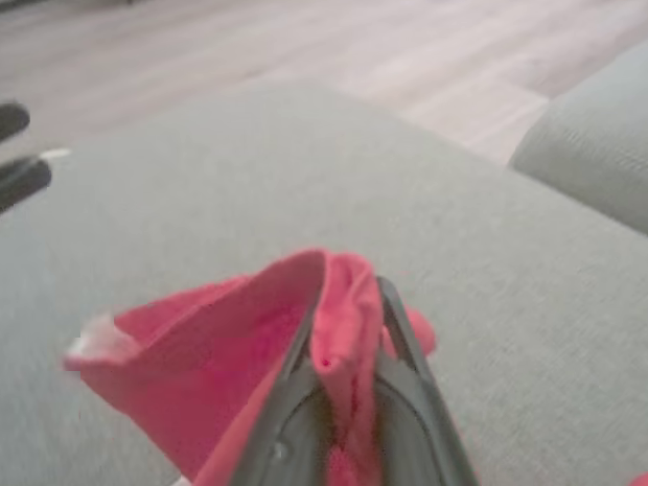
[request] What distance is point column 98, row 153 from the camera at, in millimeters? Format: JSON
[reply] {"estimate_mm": 471}
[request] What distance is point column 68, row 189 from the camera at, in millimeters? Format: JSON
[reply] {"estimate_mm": 425}
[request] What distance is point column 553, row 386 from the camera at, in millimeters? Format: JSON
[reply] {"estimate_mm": 240}
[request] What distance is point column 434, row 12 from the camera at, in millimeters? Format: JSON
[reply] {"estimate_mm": 1652}
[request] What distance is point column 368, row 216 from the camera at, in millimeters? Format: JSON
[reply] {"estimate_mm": 353}
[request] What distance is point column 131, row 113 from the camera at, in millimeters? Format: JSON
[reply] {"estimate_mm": 1302}
